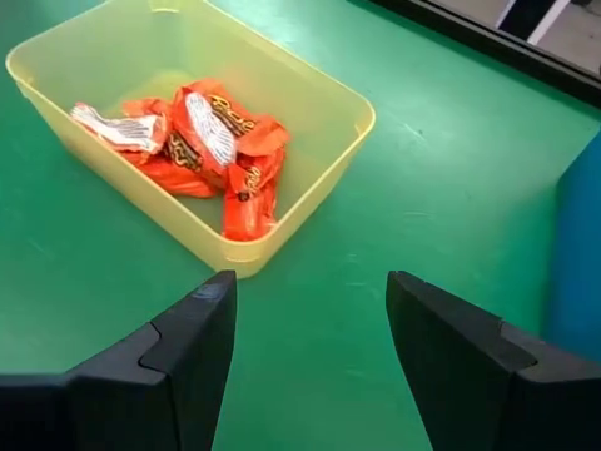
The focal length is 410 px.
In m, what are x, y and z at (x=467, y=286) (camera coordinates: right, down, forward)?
(0.107, 0.039, 0.266)

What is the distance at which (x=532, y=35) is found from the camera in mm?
1499

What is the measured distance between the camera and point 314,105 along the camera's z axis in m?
0.260

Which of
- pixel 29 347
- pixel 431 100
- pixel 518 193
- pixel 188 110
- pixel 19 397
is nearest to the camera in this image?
pixel 19 397

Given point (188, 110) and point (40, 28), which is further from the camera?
point (40, 28)

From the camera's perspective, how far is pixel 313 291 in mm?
247

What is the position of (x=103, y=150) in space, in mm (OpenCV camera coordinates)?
(-100, -38, 202)

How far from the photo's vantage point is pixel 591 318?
21.4 centimetres

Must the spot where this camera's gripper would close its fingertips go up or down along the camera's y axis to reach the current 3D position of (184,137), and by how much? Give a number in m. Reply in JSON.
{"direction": "up", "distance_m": 0.071}

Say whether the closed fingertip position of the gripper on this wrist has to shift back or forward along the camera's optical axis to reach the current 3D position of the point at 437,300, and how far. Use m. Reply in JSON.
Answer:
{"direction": "back", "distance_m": 0.021}

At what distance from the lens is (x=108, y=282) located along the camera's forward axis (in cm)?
22.9

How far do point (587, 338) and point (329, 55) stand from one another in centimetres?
28.1

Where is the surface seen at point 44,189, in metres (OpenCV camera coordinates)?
(-0.163, -0.023, 0.251)

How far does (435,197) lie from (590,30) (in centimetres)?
240.5

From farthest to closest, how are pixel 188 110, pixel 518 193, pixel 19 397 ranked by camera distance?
1. pixel 518 193
2. pixel 188 110
3. pixel 19 397

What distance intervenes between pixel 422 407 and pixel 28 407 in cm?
8.0

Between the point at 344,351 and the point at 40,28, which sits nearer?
the point at 344,351

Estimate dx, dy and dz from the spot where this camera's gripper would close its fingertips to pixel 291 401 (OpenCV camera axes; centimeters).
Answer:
(-1.1, 7.4, 10.4)

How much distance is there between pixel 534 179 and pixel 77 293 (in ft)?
1.082

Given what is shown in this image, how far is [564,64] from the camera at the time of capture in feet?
1.252

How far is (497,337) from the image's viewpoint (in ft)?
0.234

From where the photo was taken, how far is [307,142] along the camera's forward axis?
0.284m

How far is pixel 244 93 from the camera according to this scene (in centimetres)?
29.2

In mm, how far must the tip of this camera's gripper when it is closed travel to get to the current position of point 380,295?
151

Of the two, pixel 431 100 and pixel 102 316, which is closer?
pixel 102 316

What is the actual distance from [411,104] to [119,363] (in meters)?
0.331

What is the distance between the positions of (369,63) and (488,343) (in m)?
0.336
